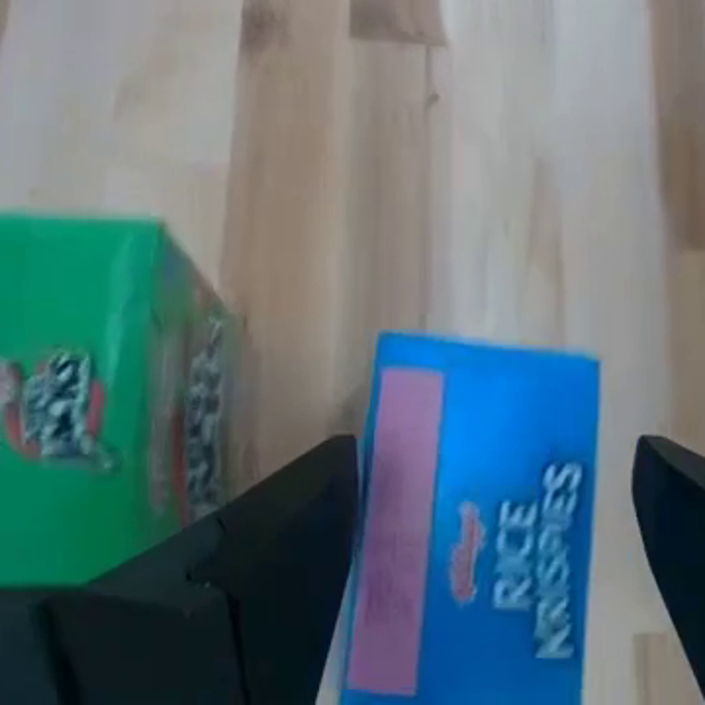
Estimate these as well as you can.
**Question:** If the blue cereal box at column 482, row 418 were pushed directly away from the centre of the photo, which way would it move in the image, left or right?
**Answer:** right

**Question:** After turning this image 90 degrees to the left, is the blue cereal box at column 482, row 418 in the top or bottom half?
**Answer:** top

